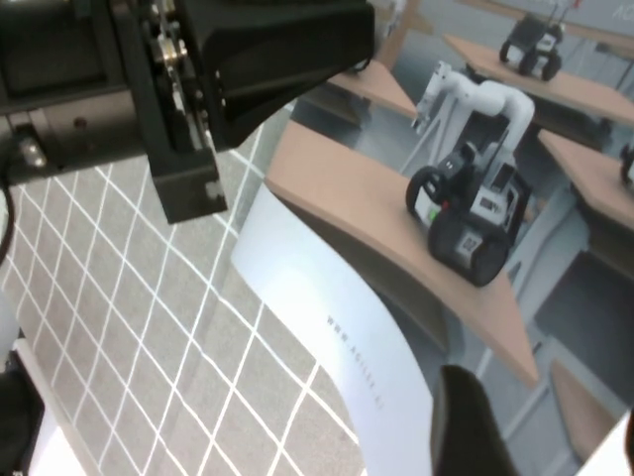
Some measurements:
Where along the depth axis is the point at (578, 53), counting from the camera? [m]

The camera is 0.199 m from the point at (578, 53).

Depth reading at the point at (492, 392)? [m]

I'd estimate 0.220 m.

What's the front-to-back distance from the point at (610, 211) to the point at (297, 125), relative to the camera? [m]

Roughly 0.096 m farther from the camera.

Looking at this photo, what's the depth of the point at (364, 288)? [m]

Around 0.263 m.

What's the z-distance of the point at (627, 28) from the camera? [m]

About 0.187 m from the camera.

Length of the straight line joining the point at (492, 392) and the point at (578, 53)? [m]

approx 0.120 m

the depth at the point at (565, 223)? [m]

Roughly 0.204 m from the viewpoint.

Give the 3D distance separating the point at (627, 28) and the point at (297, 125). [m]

Around 0.147 m, point to point.

